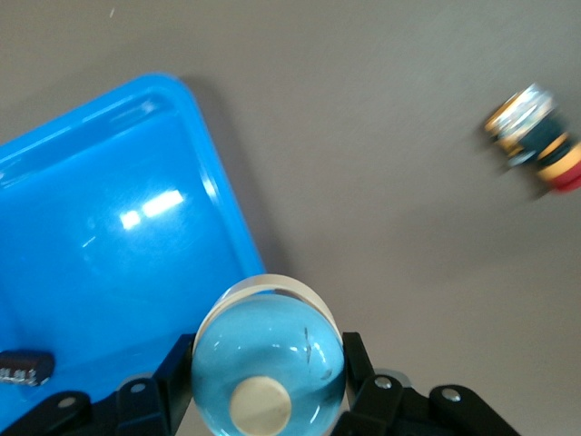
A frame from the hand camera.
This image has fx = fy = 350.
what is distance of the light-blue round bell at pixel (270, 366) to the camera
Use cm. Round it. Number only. 12
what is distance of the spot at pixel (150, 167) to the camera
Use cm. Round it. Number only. 32
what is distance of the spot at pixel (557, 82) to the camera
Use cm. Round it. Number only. 27
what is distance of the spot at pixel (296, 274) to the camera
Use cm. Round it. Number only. 32
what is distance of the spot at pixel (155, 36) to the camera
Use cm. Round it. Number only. 30
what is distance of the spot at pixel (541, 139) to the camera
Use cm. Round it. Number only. 25
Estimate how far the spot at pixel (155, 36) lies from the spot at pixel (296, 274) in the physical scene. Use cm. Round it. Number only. 24
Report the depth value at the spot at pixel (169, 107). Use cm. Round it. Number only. 30
